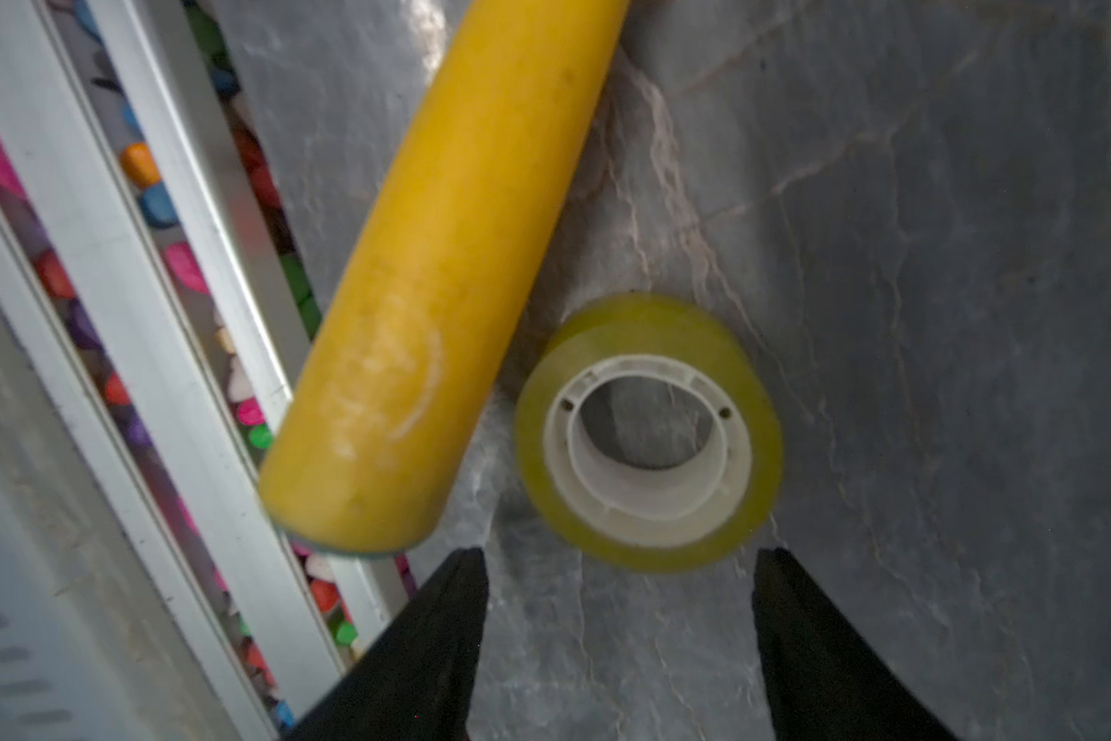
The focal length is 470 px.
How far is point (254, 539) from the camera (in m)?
0.12
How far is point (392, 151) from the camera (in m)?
0.09
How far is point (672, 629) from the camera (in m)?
0.11
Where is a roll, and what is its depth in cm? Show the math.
Position in the image: (650, 520)
Endpoints: (532, 499), (756, 376)
Size in the image = √((756 − 532)² + (499 − 376)²) = 256 px
True size ≈ 4.4 cm
Distance = focal length × true size / size in the image = 470 × 4.4 / 256 = 8.1 cm
